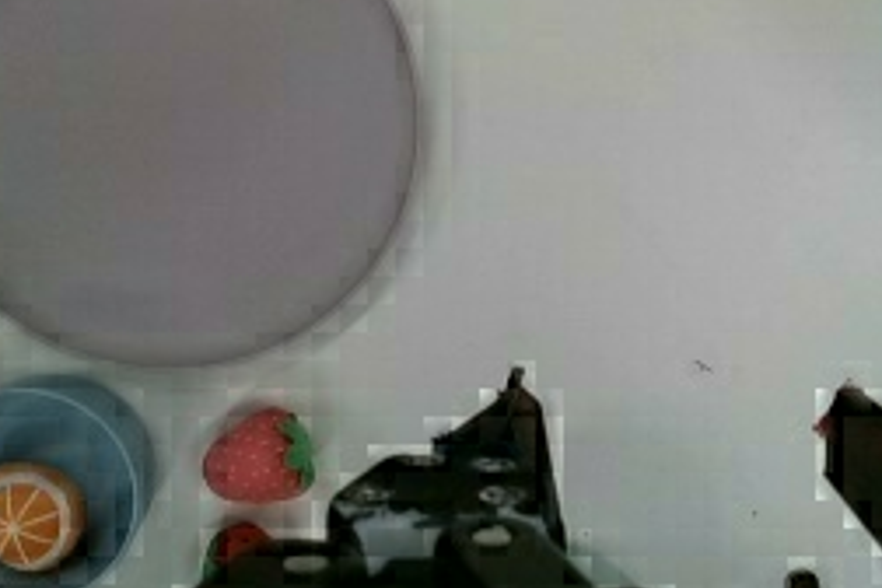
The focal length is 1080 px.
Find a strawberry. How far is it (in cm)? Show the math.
Location: (257, 456)
Opposite edges: (204, 456), (313, 456)
Apparent size = 313 - 204 = 109 px
True size ≈ 5.3 cm
Depth = focal length × true size / apparent size = 1080 × 5.3 / 109 = 52.5 cm
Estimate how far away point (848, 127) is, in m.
0.54
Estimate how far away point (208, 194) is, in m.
0.53
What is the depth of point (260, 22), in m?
0.52
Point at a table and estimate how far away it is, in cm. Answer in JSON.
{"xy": [701, 180], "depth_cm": 54.3}
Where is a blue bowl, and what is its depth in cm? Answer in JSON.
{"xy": [99, 442], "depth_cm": 53.0}
